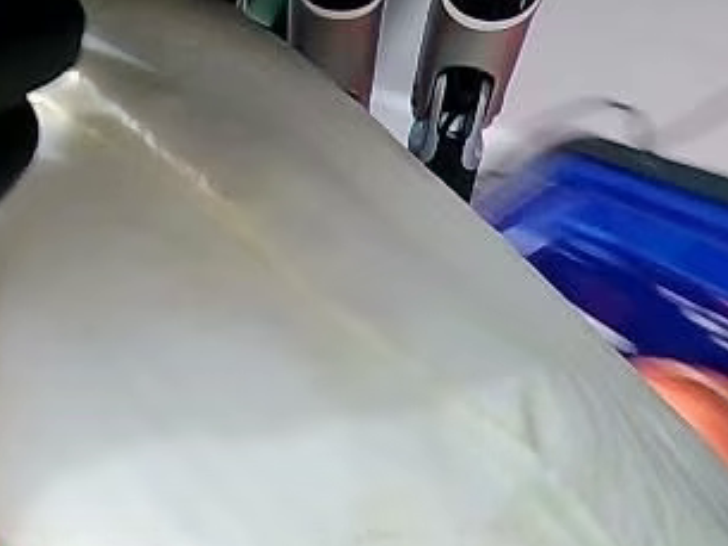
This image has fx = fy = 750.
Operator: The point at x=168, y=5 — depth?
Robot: ~9.2 cm.
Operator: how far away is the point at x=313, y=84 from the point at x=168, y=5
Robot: ~1.9 cm.
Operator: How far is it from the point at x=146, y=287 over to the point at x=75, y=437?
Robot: ~1.8 cm.
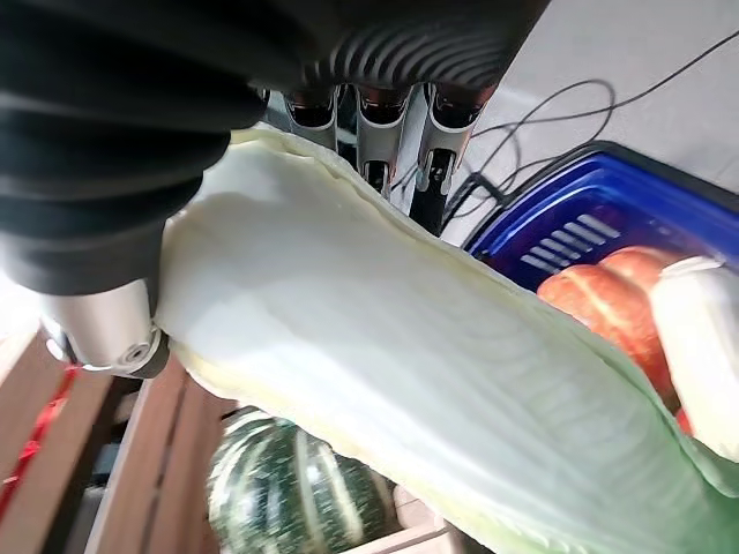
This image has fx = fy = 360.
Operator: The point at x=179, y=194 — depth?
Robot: ~6.7 cm.
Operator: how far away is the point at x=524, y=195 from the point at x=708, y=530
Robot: ~38.8 cm.
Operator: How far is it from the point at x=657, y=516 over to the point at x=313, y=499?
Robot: ~26.2 cm.
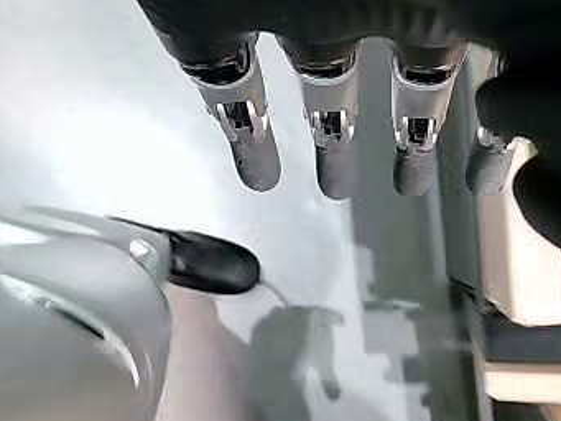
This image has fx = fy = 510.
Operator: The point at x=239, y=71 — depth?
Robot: ~14.6 cm.
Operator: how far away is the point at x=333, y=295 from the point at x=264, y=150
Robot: ~52.7 cm.
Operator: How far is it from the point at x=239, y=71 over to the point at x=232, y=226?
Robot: ~53.7 cm.
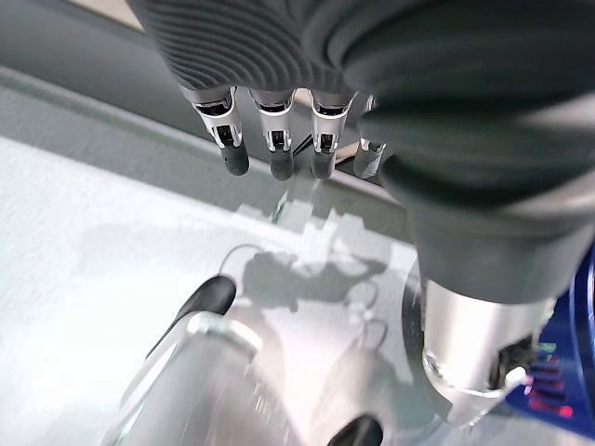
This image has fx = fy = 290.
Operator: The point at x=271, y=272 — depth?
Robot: ~60.7 cm.
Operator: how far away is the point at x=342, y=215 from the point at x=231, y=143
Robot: ~52.8 cm.
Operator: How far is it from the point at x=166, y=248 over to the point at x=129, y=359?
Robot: ~20.1 cm.
